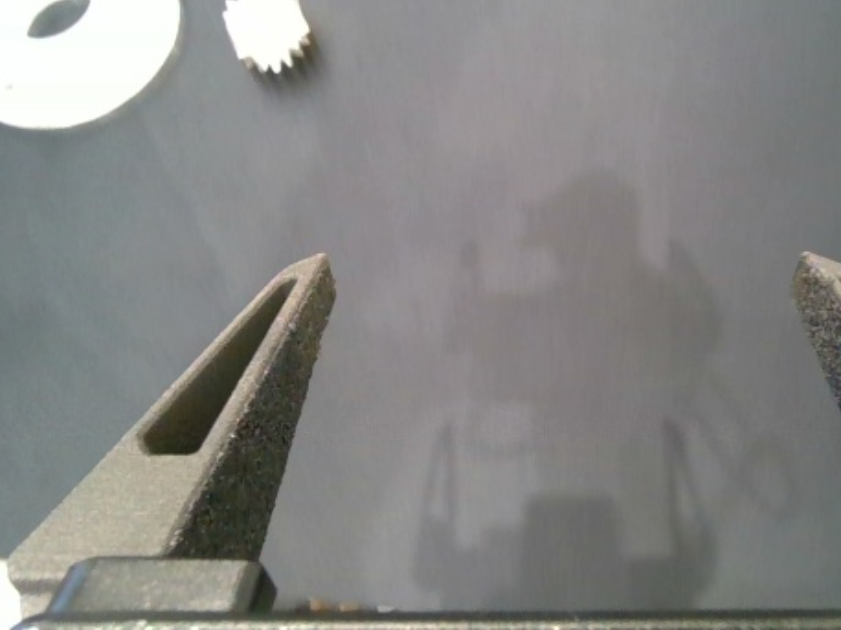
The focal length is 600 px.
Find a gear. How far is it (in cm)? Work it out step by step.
Location: (269, 26)
Endpoints: (232, 42), (302, 12)
Apparent size = sqrt((302 - 232)^2 + (42 - 12)^2) = 76 px
True size ≈ 4.0 cm
Depth = focal length * true size / apparent size = 600 * 4.0 / 76 = 31.6 cm
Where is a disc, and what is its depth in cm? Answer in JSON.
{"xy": [114, 52], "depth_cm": 33.7}
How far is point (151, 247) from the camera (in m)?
0.309
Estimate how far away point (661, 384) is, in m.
0.274
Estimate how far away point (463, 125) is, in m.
0.318
